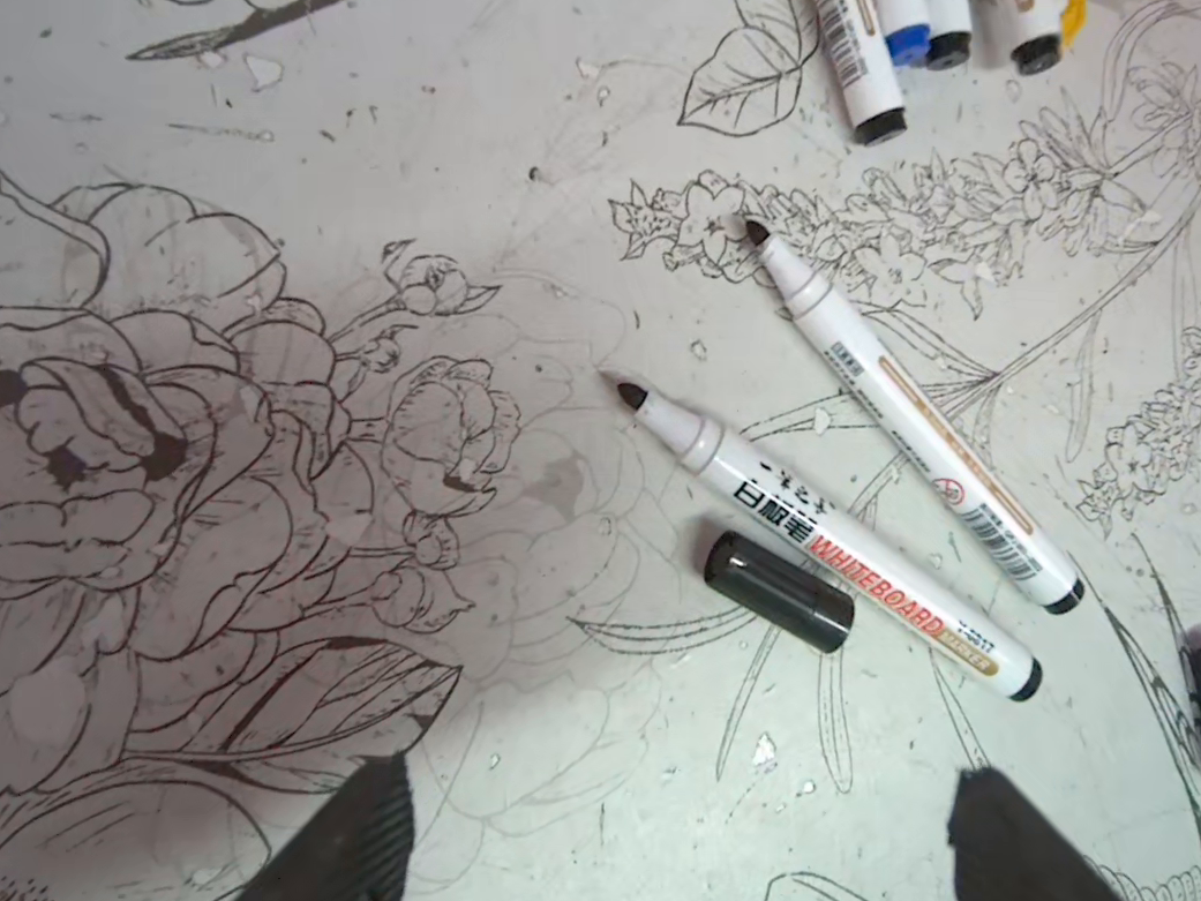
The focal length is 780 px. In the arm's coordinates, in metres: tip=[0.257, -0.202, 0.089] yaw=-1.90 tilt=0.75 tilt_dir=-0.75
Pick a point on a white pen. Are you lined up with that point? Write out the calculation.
White pen: pixel (704, 444)
Going straight down, the gripper lands at: (557, 696)
Error right in the image ≈ 0.029 m
Error up in the image ≈ 0.051 m
Image right, in the arm's axes = (cos(yaw), sin(yaw)) = (cos(-1.90), sin(-1.90)) = (-0.323, -0.946)
Image up, in the arm's axes = (-sin(yaw), cos(yaw)) = (0.946, -0.323)
Move = error right × image right + error up × image up = 0.029 × (-0.323, -0.946) + 0.051 × (0.946, -0.323) = (0.039, -0.044) m
Goal = tip + move = (0.257, -0.202) + (0.039, -0.044) = (0.296, -0.246) m
Length of the move = √(0.039² + (-0.044)²) = 0.059 m
Lined up (within 0.02 m)? 0.059 ≥ 0.02, so no
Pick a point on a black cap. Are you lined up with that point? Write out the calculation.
Black cap: pixel (742, 569)
Going straight down, the gripper lands at: (557, 696)
Error right in the image ≈ 0.039 m
Error up in the image ≈ 0.025 m
Image right, in the arm's axes = (cos(yaw), sin(yaw)) = (cos(-1.90), sin(-1.90)) = (-0.323, -0.946)
Image up, in the arm's axes = (-sin(yaw), cos(yaw)) = (0.946, -0.323)
Move = error right × image right + error up × image up = 0.039 × (-0.323, -0.946) + 0.025 × (0.946, -0.323) = (0.011, -0.045) m
Goal = tip + move = (0.257, -0.202) + (0.011, -0.045) = (0.268, -0.247) m
Length of the move = √(0.011² + (-0.045)²) = 0.046 m
Lined up (within 0.02 m)? 0.046 ≥ 0.02, so no
